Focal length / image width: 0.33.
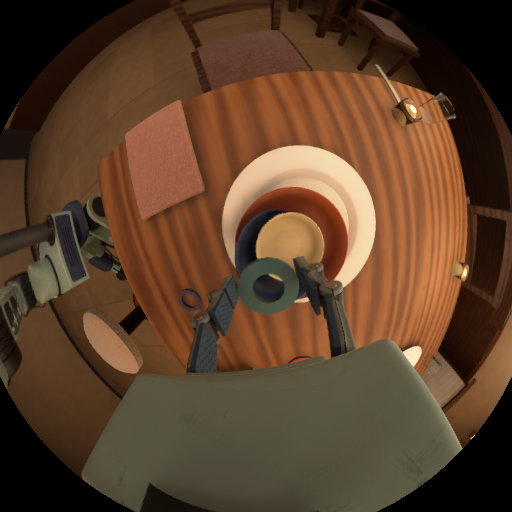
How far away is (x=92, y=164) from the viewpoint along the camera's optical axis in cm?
95.0

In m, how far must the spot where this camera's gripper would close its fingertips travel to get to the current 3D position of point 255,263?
0.02

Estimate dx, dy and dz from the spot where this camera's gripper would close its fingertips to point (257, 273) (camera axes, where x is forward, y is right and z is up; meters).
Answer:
(0.010, -0.008, 0.010)

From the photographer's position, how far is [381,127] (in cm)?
21.5

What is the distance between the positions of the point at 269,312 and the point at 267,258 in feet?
0.21

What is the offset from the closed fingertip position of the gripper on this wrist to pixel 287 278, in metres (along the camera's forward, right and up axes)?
(0.010, 0.024, 0.004)

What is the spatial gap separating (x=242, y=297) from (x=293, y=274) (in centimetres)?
6.2

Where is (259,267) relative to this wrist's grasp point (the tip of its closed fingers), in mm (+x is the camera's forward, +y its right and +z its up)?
(8, -6, 16)

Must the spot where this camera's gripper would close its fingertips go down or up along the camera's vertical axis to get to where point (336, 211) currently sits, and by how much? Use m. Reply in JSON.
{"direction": "up", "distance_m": 0.092}

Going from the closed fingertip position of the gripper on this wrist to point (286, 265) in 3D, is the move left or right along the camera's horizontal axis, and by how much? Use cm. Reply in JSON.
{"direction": "right", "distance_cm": 2.2}

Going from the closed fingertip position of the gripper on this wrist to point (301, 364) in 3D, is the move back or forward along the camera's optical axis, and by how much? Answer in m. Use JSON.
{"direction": "back", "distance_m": 0.123}

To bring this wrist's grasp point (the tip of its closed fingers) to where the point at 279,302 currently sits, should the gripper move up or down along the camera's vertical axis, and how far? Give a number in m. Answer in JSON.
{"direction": "down", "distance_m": 0.024}

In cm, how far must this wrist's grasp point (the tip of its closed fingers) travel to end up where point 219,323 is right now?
6.4

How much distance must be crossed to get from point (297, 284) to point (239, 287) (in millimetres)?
63

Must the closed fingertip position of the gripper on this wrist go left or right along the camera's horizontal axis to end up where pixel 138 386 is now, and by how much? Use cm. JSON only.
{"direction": "left", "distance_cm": 5.3}

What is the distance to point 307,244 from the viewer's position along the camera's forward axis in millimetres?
261

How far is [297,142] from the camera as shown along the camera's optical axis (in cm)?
24.5

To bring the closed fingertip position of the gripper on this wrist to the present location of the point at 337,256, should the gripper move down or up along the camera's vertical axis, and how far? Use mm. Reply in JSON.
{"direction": "up", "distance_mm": 28}

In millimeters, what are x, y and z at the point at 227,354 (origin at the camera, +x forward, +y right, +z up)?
(381, -73, -251)

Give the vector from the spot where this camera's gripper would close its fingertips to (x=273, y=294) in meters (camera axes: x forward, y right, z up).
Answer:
(0.086, 0.017, -0.030)
